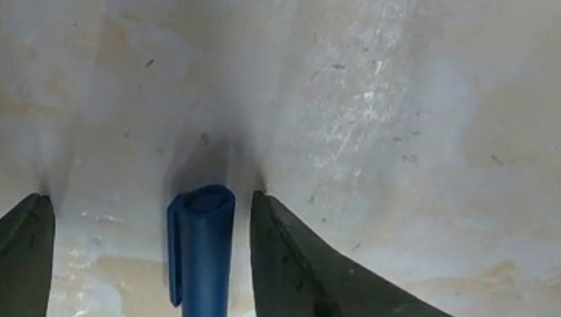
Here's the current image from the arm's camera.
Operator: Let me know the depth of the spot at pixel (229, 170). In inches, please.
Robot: 5.8 in
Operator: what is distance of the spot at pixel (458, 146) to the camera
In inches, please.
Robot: 6.0 in
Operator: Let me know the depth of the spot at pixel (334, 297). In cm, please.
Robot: 9.7 cm
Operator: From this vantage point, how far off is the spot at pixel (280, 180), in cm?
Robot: 15.0 cm
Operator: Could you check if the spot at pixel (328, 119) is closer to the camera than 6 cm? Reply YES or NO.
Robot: NO
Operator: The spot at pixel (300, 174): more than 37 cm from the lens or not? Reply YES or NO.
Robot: NO
